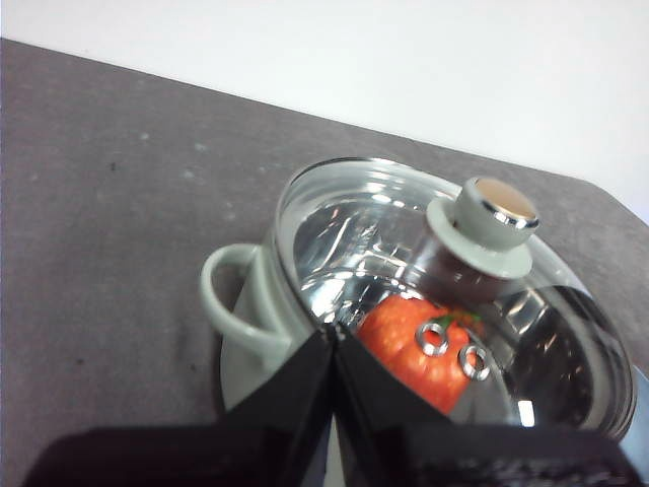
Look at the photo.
left shift needed to align gripper with the lid @ <370, 230>? (Y/N)
N

What's the camera depth reading for the lid @ <370, 230>?
371 millimeters

